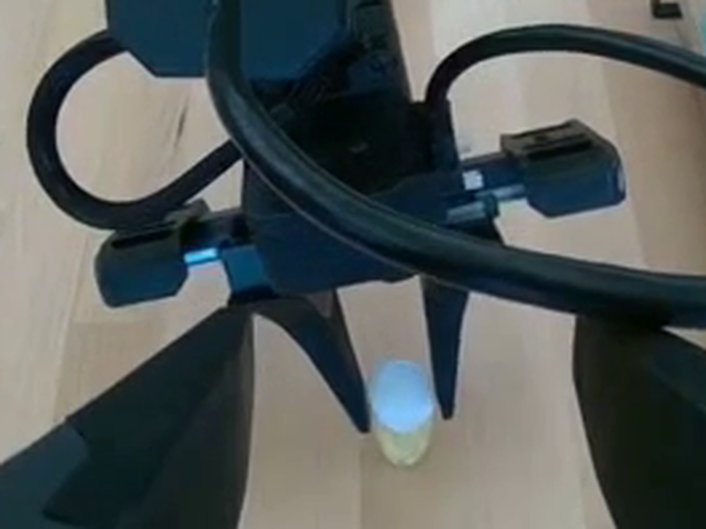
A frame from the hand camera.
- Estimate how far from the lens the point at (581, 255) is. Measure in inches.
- Around 16.8 inches.
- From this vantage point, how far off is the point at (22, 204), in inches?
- I'd say 18.5 inches.
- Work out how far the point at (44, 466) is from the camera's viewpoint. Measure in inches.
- 2.6 inches from the camera.
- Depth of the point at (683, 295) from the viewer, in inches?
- 3.7 inches, roughly.
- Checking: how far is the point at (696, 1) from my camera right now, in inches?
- Approximately 17.6 inches.
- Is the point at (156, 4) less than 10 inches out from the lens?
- Yes.
